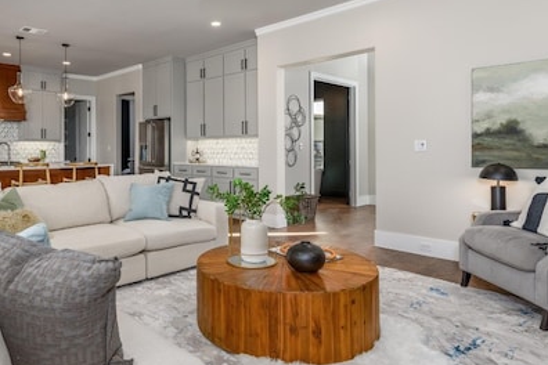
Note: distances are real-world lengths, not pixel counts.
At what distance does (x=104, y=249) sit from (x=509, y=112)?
3706mm

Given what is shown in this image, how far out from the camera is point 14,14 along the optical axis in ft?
15.2

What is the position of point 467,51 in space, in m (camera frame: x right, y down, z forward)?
(1.82, -1.28, 4.25)

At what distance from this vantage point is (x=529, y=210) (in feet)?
11.6

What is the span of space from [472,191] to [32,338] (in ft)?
13.6

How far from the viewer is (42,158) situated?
21.6 ft

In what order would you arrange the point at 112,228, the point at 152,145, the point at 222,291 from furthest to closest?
the point at 152,145, the point at 112,228, the point at 222,291

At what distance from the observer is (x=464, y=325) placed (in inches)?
115

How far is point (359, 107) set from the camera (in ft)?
28.3

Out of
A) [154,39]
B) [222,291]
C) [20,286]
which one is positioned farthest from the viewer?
[154,39]

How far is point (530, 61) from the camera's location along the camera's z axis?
3.94 meters

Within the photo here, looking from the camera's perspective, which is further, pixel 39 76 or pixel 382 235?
pixel 39 76

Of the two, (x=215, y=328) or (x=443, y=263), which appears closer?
(x=215, y=328)

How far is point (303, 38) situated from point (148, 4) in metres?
2.03

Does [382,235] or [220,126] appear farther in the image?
[220,126]

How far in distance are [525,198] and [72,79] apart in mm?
8456

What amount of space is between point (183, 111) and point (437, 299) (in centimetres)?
538

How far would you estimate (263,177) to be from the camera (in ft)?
20.0

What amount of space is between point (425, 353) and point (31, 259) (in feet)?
6.88

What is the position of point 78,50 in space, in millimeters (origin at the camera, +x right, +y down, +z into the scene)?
(-3372, -2273, 6594)

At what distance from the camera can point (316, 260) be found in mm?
2532

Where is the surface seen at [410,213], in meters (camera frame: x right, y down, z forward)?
(1.41, 0.31, 4.77)

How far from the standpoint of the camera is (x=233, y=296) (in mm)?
2331
